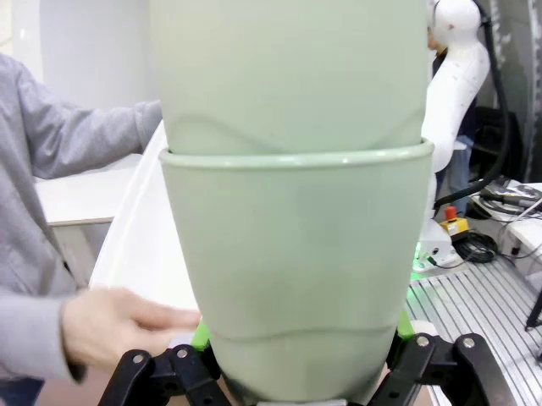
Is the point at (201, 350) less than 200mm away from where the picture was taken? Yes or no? yes
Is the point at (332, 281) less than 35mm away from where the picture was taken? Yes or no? no
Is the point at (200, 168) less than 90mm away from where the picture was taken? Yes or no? yes
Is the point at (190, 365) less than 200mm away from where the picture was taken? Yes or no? yes
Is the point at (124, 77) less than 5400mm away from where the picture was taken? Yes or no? yes
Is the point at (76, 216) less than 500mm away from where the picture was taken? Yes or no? no
